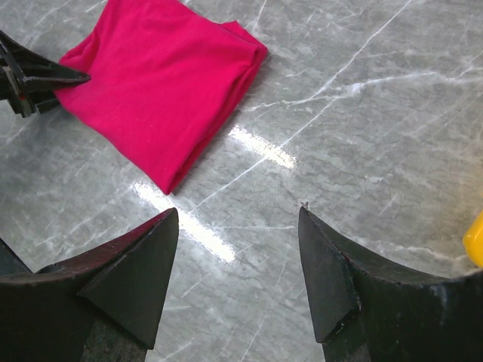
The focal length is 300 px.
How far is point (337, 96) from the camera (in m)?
0.33
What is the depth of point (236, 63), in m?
0.35
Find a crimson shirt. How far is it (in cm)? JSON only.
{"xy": [158, 75], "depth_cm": 37.8}
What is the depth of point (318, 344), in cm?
30.5
